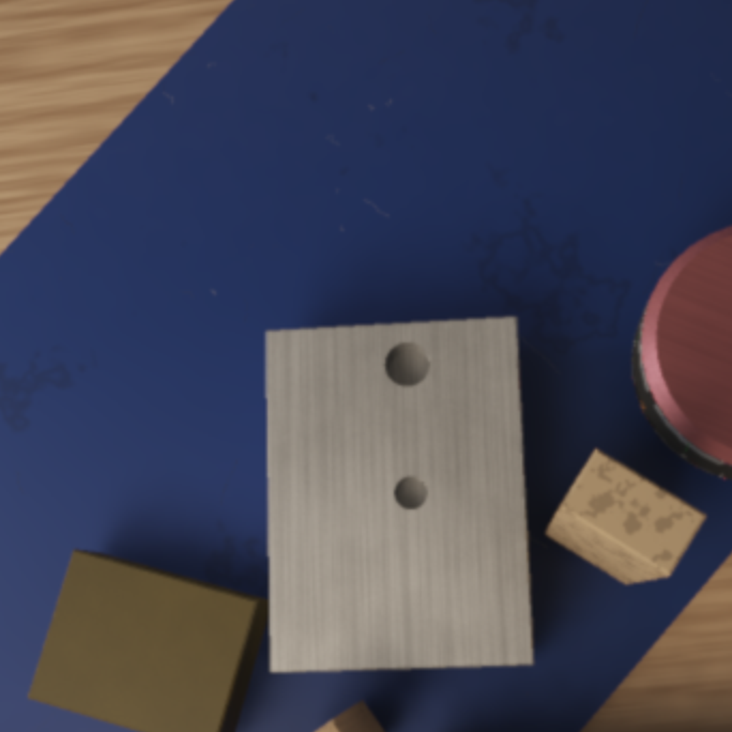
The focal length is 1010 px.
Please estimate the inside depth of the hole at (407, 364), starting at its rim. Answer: 1.1 cm.
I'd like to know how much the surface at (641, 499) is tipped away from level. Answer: 0°.
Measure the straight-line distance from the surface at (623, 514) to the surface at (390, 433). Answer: 9.7 cm.
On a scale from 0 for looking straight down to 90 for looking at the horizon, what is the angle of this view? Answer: 16°.
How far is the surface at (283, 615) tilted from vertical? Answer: 90°.
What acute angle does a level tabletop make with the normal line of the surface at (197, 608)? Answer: 90°.
